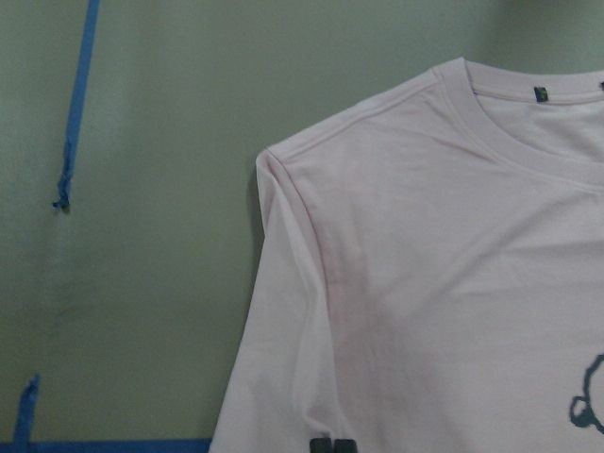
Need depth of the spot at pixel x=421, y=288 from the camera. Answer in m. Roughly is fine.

approx. 0.26 m

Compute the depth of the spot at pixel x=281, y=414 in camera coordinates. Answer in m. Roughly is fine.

approx. 0.23 m

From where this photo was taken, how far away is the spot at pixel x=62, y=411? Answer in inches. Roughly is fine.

approx. 10 in

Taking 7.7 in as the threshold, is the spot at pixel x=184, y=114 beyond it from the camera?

yes

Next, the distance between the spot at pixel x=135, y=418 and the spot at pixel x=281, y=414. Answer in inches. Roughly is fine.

approx. 3 in

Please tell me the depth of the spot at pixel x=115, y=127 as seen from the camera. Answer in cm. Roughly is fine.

approx. 31 cm

